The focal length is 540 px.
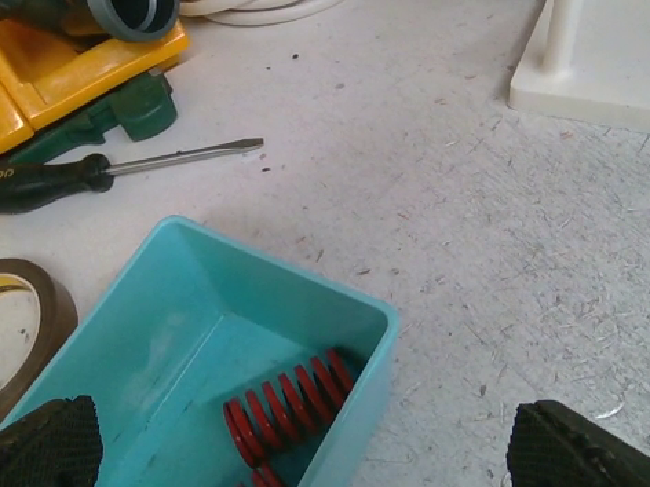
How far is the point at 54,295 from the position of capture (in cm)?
27.5

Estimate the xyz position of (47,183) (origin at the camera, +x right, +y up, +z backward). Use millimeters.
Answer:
(-171, 37, -323)

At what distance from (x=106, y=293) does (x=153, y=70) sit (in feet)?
0.689

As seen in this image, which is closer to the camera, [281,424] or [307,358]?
[281,424]

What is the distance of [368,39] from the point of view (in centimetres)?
36.5

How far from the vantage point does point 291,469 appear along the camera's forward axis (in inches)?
8.68

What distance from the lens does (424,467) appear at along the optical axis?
21.7 cm

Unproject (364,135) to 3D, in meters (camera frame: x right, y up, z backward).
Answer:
(0.023, 0.064, -0.319)

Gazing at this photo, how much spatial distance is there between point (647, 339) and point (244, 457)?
0.173 m

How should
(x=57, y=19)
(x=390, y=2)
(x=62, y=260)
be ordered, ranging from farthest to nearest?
1. (x=390, y=2)
2. (x=57, y=19)
3. (x=62, y=260)

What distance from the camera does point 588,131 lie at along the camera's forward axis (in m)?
0.291

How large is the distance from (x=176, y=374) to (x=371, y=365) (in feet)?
0.395

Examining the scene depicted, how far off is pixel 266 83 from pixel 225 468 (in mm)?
245

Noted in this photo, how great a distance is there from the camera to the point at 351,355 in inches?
8.79

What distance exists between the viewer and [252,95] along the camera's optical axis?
0.357 m

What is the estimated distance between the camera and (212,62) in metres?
0.385

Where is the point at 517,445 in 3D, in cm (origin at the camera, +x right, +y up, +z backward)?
(3.3, -3.5, -9.4)

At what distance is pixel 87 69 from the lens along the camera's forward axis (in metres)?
0.341

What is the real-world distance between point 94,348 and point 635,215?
0.249 meters

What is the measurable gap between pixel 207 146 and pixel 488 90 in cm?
17.5

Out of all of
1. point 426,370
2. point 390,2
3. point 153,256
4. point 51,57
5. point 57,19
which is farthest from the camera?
point 51,57

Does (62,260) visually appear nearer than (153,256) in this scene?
No

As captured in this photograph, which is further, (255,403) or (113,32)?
(113,32)
